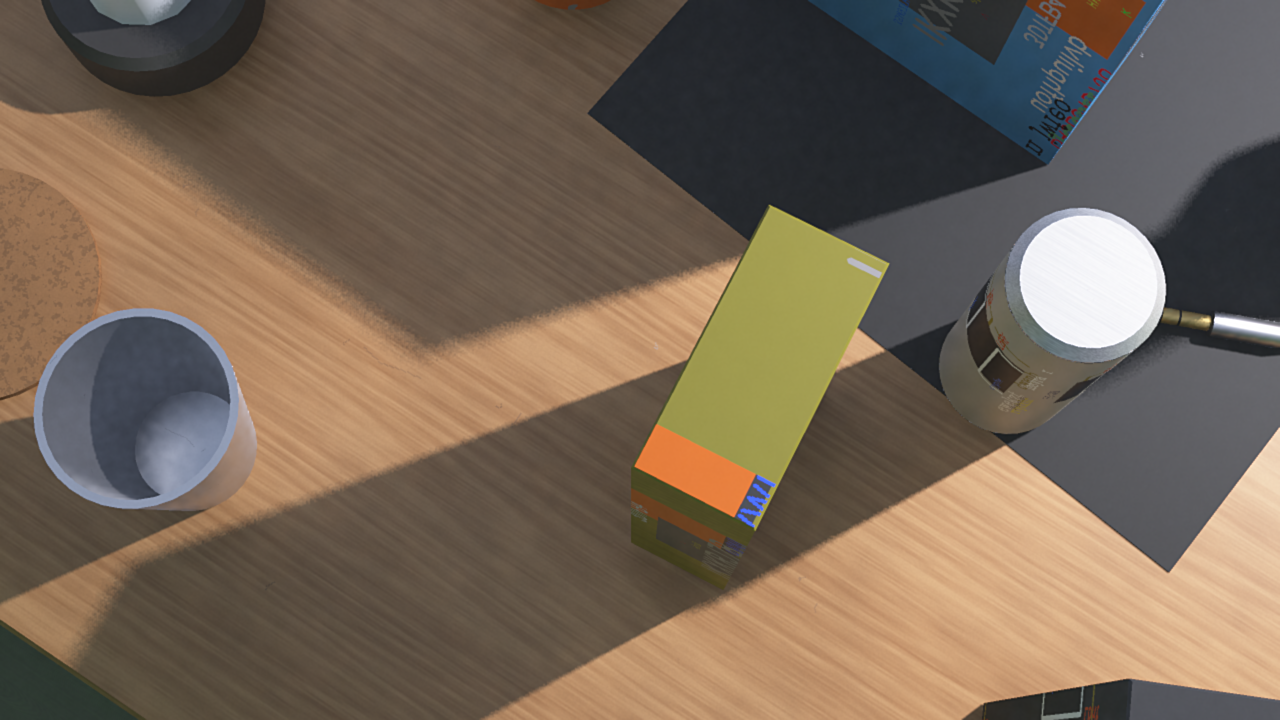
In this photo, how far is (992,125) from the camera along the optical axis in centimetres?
71.9

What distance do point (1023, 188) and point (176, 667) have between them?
1.282 feet

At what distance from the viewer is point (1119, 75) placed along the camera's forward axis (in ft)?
2.382

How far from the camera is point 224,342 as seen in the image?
699mm

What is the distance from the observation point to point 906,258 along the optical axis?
2.321ft

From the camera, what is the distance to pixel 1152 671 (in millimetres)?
671

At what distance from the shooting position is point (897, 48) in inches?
28.17

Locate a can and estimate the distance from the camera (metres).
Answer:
(1052, 320), 0.563 metres

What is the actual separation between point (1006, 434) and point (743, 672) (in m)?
0.142

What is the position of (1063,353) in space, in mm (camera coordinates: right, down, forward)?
(138, -2, 564)

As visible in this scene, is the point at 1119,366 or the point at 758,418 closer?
the point at 758,418

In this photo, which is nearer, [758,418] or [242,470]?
[758,418]

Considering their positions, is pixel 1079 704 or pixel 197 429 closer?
pixel 1079 704

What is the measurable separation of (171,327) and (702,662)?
0.237 meters

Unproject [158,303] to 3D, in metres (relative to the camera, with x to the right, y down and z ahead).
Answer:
(-0.196, -0.023, 0.702)

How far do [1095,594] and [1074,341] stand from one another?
0.512ft

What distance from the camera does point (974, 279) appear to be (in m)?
0.705

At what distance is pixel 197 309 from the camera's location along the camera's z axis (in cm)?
70.2

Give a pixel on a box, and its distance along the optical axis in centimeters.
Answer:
[748, 394], 51.2 centimeters
